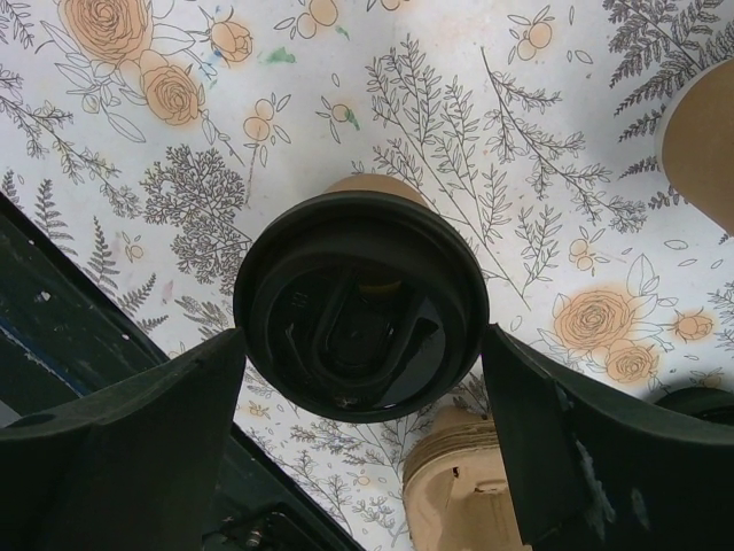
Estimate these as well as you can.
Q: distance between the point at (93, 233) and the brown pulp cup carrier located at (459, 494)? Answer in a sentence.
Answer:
Measured in 3D, the distance from the point at (93, 233) to the brown pulp cup carrier located at (459, 494) is 10.8 inches.
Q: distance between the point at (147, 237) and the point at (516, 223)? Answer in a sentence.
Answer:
Measured in 3D, the distance from the point at (147, 237) to the point at (516, 223) is 7.9 inches.
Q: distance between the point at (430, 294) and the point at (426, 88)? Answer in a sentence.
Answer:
Measured in 3D, the distance from the point at (430, 294) to the point at (426, 88) is 4.6 inches.
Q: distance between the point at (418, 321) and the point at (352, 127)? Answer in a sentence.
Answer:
Measured in 3D, the distance from the point at (418, 321) to the point at (352, 127) is 4.6 inches.
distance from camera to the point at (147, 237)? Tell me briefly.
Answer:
The point at (147, 237) sits 9.8 inches from the camera.
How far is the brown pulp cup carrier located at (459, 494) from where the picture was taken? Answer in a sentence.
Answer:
In this image, the depth of the brown pulp cup carrier located at (459, 494) is roughly 11.5 inches.
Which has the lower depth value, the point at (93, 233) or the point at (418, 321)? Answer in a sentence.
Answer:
Comparing the point at (93, 233) with the point at (418, 321), the nearer to the camera is the point at (418, 321).
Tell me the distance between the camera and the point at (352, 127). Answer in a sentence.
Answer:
The range from the camera to the point at (352, 127) is 8.5 inches.
